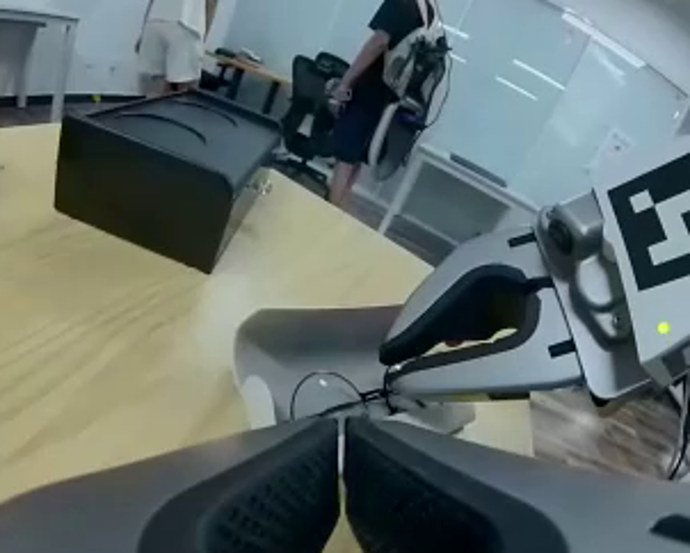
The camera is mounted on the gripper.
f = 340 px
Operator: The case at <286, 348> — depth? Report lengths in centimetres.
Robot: 22.5
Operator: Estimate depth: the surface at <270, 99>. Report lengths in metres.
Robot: 2.864
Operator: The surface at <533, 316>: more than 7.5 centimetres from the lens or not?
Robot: yes
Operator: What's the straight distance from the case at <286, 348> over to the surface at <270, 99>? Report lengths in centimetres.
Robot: 317.8
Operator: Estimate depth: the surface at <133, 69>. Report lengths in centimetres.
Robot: 263.1
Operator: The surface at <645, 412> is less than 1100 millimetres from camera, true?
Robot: no
